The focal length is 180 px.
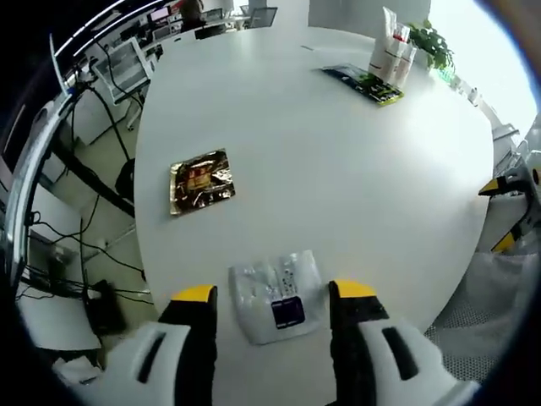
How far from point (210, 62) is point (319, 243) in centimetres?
46.1

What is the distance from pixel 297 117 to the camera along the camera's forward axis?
0.646ft

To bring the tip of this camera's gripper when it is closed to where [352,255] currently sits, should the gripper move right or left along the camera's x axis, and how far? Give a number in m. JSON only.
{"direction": "right", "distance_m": 0.065}

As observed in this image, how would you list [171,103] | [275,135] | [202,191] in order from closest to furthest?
[202,191] < [275,135] < [171,103]

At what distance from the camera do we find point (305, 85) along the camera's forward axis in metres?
0.238

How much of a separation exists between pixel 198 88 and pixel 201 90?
19 millimetres

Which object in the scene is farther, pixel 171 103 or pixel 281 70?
pixel 281 70

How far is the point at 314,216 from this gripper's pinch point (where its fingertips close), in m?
0.056

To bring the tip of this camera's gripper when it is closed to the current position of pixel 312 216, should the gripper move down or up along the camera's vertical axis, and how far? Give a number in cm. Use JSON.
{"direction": "up", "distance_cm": 3.9}

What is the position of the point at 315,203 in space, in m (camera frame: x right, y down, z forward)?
(0.035, 0.000, 0.148)

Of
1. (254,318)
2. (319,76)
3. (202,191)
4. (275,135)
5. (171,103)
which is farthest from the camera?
(319,76)

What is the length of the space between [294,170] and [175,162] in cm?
12.8

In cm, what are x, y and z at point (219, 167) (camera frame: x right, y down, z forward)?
(-5.3, -3.4, 16.5)

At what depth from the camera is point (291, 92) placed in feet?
0.739

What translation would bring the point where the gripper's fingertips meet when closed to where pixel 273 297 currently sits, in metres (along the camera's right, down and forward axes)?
(0.002, 0.018, -0.007)

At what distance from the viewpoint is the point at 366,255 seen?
0.128 meters

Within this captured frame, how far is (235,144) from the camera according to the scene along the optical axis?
0.179 metres

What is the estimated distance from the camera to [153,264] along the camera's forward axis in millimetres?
125

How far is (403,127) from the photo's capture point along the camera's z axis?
7.86 inches

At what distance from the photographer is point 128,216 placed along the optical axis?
3.063 feet

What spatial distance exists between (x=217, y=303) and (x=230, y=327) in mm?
22

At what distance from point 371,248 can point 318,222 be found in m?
0.052

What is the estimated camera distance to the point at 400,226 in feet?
0.449

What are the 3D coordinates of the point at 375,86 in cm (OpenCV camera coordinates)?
(19.5, -22.3, 24.5)

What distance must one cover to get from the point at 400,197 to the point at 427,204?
0.044 meters

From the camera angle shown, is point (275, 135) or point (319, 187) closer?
point (319, 187)

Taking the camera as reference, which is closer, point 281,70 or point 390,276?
point 390,276
